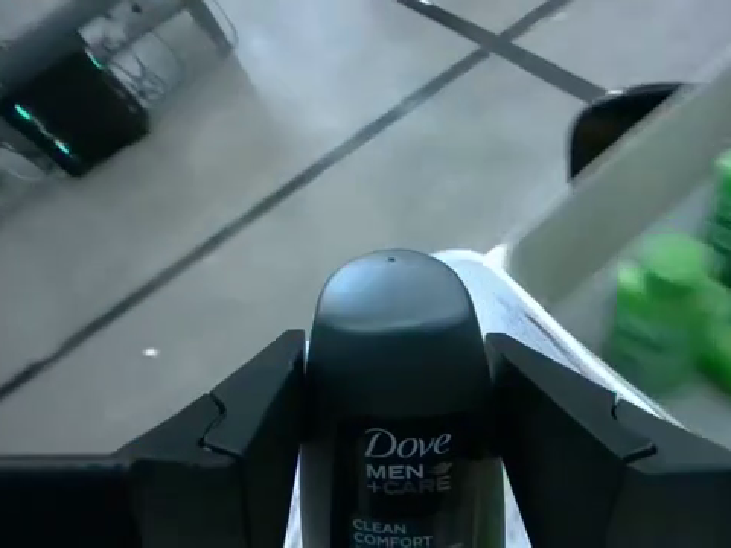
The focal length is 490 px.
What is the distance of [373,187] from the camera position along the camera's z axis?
169.3 cm

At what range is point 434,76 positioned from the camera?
1.921 metres

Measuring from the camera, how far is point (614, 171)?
235 millimetres

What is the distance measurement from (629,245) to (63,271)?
2.326 m

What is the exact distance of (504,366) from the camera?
92 mm

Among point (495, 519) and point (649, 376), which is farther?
point (649, 376)

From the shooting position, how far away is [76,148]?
238.9 centimetres

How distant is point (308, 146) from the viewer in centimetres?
196.9

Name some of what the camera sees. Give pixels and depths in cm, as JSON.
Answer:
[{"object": "domed cap", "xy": [393, 305], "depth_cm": 9.1}, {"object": "dark grey Dove deodorant stick", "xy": [393, 379], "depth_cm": 8.4}]

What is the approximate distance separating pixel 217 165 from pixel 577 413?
2223 millimetres

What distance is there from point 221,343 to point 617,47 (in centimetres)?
161.1

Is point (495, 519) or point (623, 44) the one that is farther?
point (623, 44)

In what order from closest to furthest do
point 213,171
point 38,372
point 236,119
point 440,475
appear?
point 440,475, point 38,372, point 213,171, point 236,119

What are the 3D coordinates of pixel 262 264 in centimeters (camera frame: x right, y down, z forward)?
(-35.4, -3.4, 168.4)

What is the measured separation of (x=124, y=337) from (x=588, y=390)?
1.888 meters

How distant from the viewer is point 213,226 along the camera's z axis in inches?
74.96

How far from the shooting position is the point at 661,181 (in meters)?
0.257

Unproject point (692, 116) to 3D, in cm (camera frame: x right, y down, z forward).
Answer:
(16.0, -7.7, 24.5)
